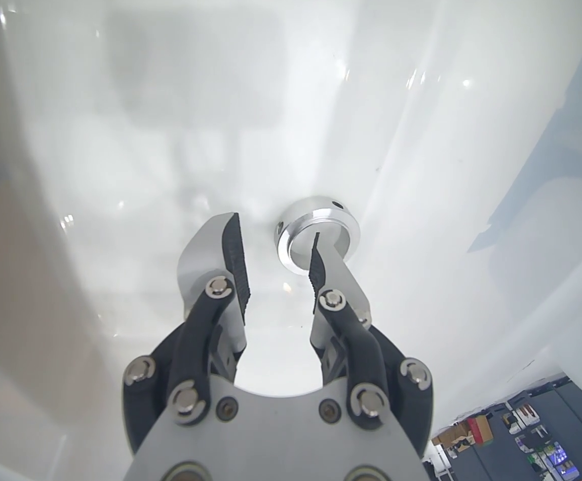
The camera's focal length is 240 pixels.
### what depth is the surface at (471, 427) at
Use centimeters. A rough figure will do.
400 cm

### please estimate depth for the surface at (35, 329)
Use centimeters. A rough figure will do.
11 cm

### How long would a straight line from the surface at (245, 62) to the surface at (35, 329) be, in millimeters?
161 mm

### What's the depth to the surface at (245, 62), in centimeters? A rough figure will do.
10 cm

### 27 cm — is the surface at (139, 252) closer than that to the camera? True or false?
true

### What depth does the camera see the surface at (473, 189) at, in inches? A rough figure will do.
6 in

